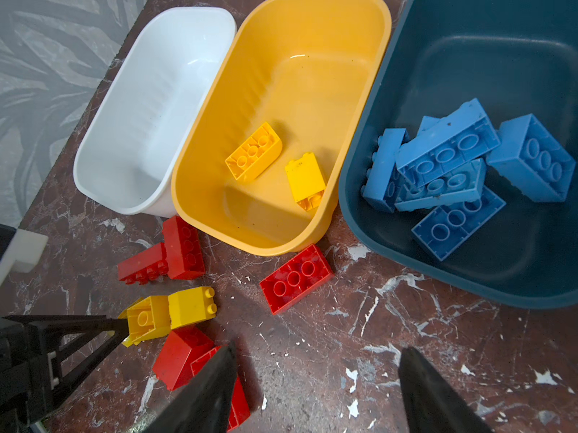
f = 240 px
Which item is closer to the fingertips of the robot's gripper, the yellow lego at (192, 304) or the yellow tub at (298, 71)?
=> yellow lego
So, the white tub at (132, 145) or the marble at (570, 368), which would you say is farther from the gripper's fingertips?
=> white tub
